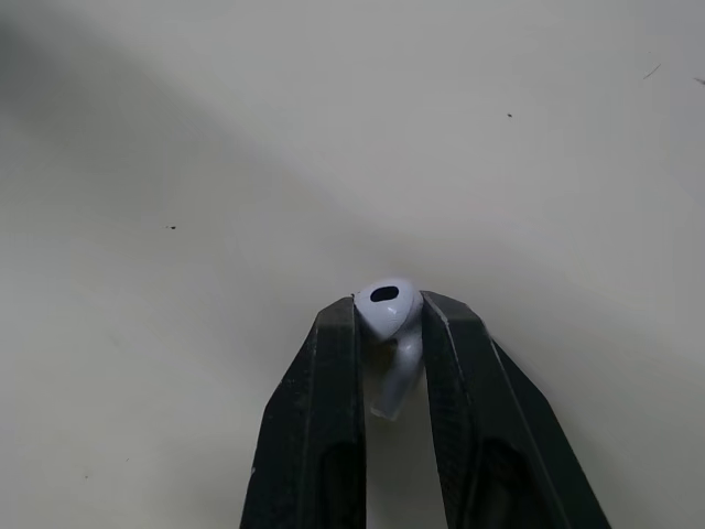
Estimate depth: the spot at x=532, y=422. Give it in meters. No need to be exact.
Estimated at 0.06 m.

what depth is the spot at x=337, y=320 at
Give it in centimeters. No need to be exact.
Roughly 8 cm from the viewpoint.

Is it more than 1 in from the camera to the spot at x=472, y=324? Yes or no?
Yes.

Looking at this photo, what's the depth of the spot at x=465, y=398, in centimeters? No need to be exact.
Maybe 6 cm.

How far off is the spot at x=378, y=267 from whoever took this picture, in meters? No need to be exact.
Roughly 0.10 m from the viewpoint.

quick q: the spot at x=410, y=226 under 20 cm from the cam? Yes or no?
Yes.

